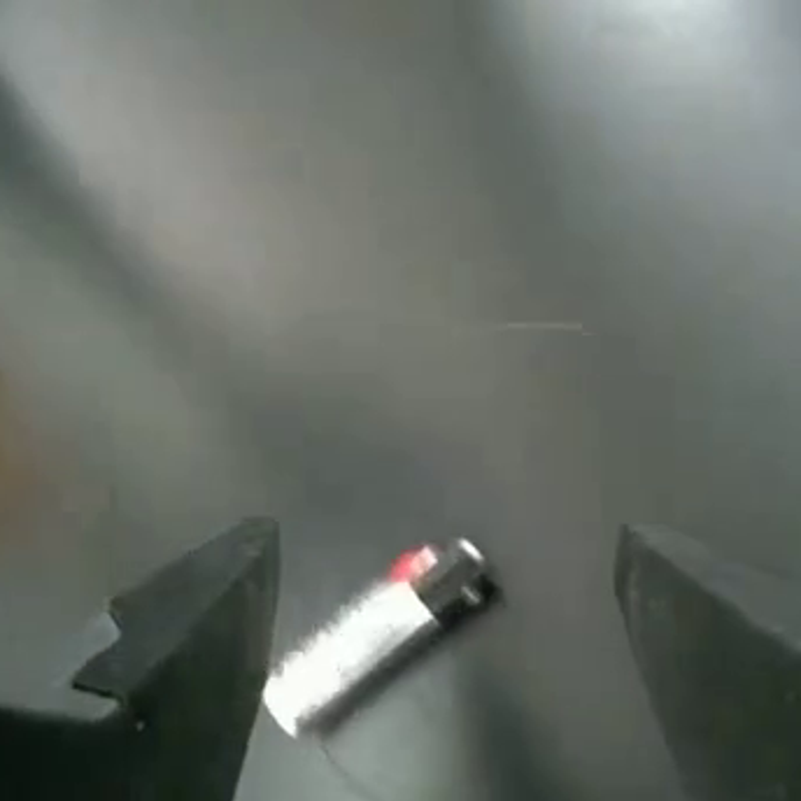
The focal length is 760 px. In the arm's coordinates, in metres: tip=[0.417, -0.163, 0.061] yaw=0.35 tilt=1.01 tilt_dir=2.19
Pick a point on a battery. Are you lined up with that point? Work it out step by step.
Battery: pixel (436, 590)
Where the gripper would land if lowered vertically: (532, 659)
Offset right in the picture ≈ -0.015 m
Offset up in the picture ≈ 0.013 m
Picture right, in the arm's axes = (cos(yaw), sin(yaw)) = (cos(0.35), sin(0.35)) = (0.939, 0.343)
Picture up, in the arm's axes = (-sin(yaw), cos(yaw)) = (-0.343, 0.939)
Move = offset right × picture right + offset up × picture up = -0.015 × (0.939, 0.343) + 0.013 × (-0.343, 0.939) = (-0.019, 0.007) m
New position = tip + move = (0.417, -0.163) + (-0.019, 0.007) = (0.398, -0.156) m
Length of the move = √((-0.019)² + 0.007²) = 0.02025 m
Lined up (within 0.02 m)? 0.02025 ≥ 0.02, so no
